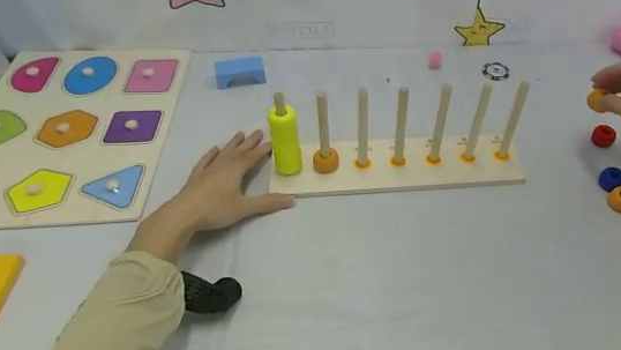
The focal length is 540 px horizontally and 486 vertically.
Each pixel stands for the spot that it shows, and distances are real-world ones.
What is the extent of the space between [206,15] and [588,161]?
531 mm

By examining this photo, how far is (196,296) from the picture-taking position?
51.1cm

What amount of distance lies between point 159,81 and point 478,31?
446 mm

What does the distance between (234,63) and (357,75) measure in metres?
0.164

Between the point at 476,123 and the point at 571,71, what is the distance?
0.267 metres

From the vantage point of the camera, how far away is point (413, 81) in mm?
727

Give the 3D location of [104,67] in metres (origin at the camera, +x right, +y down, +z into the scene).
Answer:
(-0.267, -0.160, 0.761)

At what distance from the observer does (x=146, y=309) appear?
1.494 ft

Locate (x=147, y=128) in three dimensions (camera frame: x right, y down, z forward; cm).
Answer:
(-18.9, -6.5, 69.2)

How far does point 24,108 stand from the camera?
0.717 m

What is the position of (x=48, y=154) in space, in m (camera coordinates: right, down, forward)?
(-0.283, -0.031, 0.672)

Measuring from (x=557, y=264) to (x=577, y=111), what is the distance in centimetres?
25.9

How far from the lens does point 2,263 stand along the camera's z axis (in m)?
0.587

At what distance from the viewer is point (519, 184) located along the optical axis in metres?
0.605

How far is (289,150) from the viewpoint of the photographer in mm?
572

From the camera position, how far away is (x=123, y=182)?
639 millimetres

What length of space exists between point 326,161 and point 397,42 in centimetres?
26.6

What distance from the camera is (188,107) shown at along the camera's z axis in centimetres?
71.6
